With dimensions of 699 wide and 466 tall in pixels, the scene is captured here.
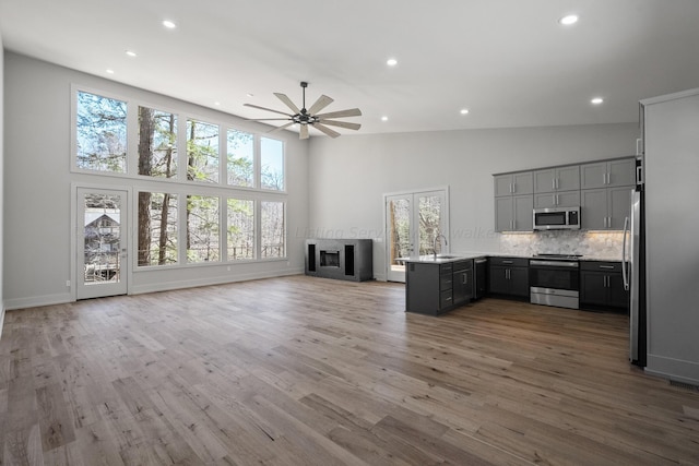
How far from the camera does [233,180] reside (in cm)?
823

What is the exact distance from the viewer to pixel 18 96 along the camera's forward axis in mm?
5352

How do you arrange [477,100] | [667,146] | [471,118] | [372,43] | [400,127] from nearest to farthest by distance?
1. [667,146]
2. [372,43]
3. [477,100]
4. [471,118]
5. [400,127]

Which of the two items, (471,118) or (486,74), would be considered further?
(471,118)

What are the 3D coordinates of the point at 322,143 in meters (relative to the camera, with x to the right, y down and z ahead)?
(-0.78, -2.61, 9.54)

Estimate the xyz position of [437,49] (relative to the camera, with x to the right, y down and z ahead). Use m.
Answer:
(0.98, -2.04, 3.64)

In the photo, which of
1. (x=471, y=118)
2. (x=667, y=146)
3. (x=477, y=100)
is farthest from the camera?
(x=471, y=118)

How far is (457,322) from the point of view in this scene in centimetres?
437

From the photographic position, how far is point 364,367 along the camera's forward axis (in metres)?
2.89

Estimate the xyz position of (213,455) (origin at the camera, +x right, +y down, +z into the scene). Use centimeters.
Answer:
(-72, 119, 174)

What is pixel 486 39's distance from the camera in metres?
3.32

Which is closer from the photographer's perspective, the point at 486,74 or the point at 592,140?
the point at 486,74

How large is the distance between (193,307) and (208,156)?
4.02 m

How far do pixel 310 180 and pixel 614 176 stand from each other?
718 cm

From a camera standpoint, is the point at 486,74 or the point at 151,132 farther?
the point at 151,132

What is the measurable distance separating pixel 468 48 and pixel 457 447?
3673 mm

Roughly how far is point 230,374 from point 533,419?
226cm

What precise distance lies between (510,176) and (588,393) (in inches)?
176

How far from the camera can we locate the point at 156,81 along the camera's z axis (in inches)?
239

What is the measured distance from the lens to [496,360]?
9.93ft

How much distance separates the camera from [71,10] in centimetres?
402

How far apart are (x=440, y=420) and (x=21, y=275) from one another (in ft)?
22.4

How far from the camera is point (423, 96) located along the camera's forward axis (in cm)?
511
